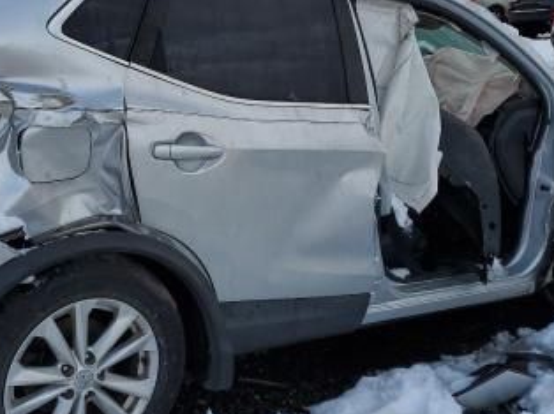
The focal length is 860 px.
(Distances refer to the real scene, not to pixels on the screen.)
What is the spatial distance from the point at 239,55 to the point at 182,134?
1.34 ft

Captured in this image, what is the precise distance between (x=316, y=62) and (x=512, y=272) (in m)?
1.50

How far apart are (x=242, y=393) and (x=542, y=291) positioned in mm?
1679

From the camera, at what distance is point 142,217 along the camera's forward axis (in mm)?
2743

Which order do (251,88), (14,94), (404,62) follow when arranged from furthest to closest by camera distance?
1. (404,62)
2. (251,88)
3. (14,94)

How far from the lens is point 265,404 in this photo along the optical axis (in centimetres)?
348

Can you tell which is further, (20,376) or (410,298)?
(410,298)

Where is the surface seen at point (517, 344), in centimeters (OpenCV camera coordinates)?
(107, 61, 405)

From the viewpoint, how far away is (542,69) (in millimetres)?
3999

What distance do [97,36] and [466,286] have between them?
81.3 inches

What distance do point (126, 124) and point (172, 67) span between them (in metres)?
0.29

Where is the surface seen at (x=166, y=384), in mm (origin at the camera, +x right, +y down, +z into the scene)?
(-378, 609, 2937)

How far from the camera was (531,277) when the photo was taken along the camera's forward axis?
4.14 metres

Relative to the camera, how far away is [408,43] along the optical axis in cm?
366

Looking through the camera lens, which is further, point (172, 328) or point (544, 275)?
point (544, 275)

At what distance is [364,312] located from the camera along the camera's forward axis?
3498 millimetres

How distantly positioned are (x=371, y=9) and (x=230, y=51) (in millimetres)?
845

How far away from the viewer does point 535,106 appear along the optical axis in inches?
167

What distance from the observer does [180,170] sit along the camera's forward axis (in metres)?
2.79

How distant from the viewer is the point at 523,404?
11.6ft

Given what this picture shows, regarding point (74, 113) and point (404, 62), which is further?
point (404, 62)

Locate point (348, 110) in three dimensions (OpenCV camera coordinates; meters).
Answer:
(0.26, -0.36, 3.24)

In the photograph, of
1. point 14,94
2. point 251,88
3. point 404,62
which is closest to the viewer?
point 14,94
